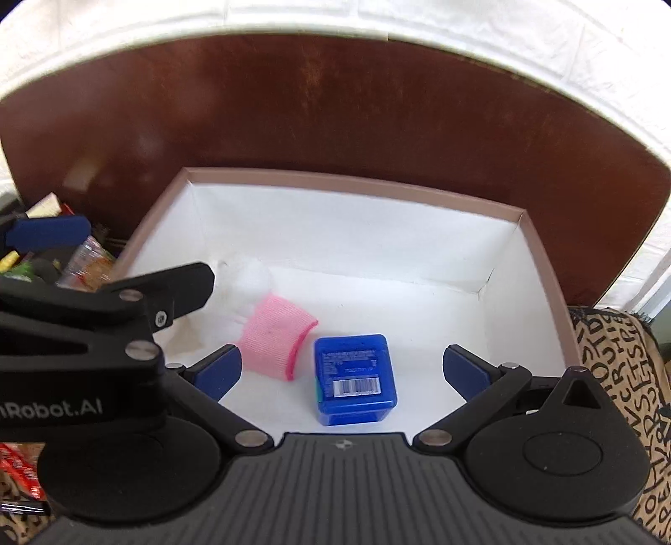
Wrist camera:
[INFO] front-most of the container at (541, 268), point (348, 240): container at (541, 268)
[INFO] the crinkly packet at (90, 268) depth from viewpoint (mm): 235
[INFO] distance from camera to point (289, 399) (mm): 242
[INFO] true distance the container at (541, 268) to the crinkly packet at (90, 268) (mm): 406
